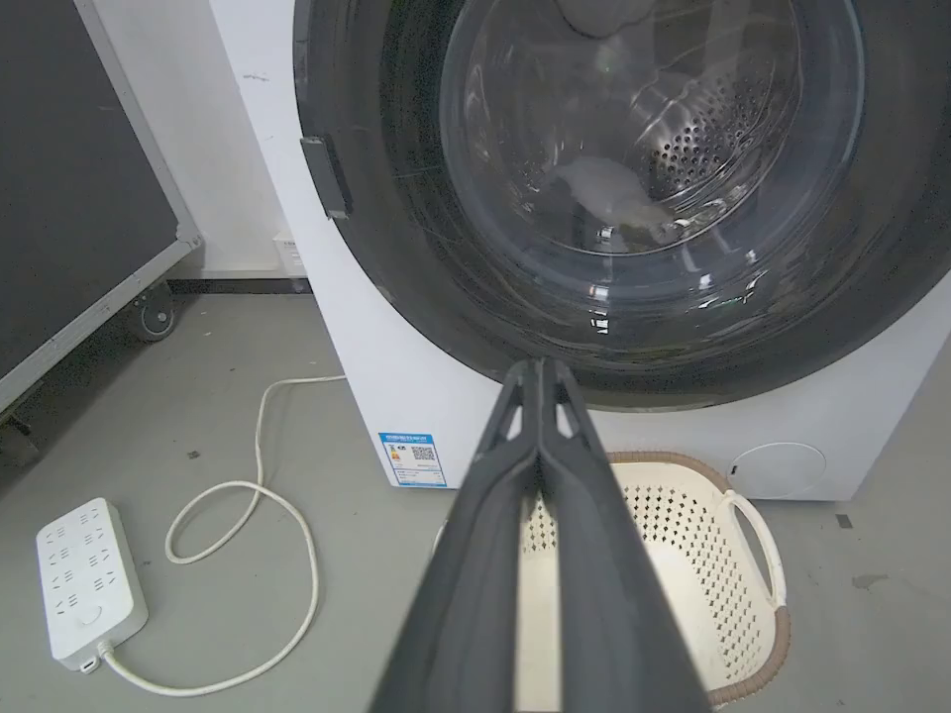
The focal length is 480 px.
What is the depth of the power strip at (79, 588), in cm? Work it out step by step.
Real size: about 11.6 cm
Opposite edges: (44, 598), (134, 573)
Apparent size = sqrt((134 - 44)^2 + (598 - 573)^2) = 93 px
Distance = focal length * real size / apparent size = 480 * 11.6 / 93 = 59.9 cm
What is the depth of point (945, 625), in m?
0.52
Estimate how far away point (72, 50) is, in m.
0.79
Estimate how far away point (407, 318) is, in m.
0.45
